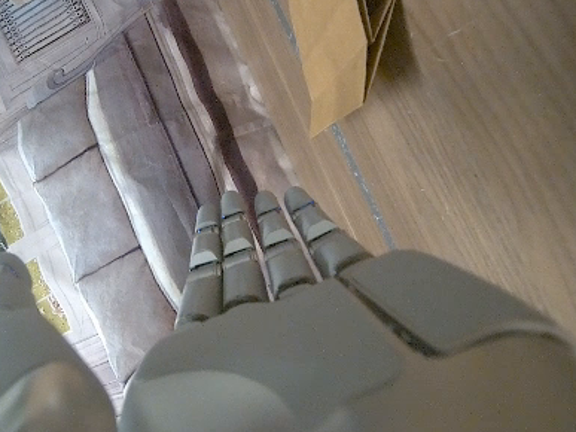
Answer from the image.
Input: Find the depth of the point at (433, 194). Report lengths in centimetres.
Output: 25.3 centimetres
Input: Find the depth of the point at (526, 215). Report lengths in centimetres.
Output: 18.8 centimetres
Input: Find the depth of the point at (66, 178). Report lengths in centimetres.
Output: 53.1 centimetres
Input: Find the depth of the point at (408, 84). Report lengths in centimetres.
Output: 22.8 centimetres
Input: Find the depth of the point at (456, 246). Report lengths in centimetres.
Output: 25.5 centimetres
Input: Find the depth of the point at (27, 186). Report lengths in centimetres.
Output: 52.7 centimetres
